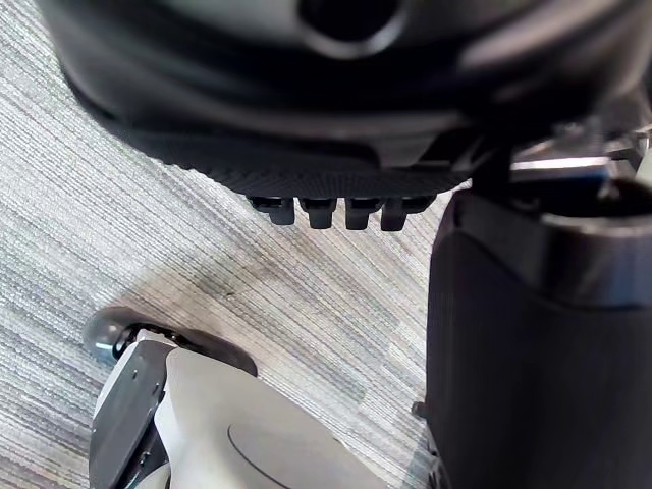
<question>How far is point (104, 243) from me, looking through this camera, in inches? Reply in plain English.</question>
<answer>In this image, the depth of point (104, 243) is roughly 13.9 inches.</answer>
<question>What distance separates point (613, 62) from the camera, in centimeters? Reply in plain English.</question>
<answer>From where the picture was taken, point (613, 62) is about 3.9 centimeters away.</answer>
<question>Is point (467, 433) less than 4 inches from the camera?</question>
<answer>yep</answer>
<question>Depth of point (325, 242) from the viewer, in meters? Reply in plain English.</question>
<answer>Point (325, 242) is at a depth of 0.475 meters.</answer>
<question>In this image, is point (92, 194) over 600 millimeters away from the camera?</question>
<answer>nope</answer>
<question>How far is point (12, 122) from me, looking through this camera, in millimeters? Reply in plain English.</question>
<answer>Point (12, 122) appears at a camera distance of 322 millimeters.</answer>
